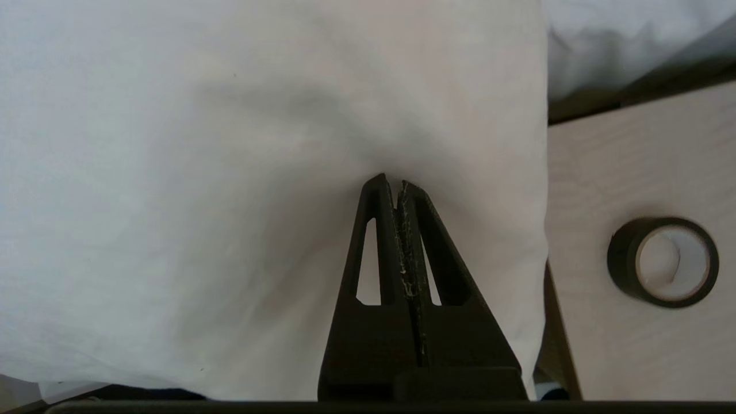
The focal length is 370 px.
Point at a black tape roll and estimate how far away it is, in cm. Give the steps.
Location: (629, 239)
Edge pixels: (662, 217), (662, 306)
Apparent span = 306 - 217 = 89 px
True span ~ 5.3 cm
Depth = focal length * true span / apparent span = 370 * 5.3 / 89 = 22.0 cm
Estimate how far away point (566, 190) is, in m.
0.24
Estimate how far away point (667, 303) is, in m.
0.22
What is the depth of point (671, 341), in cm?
22.9
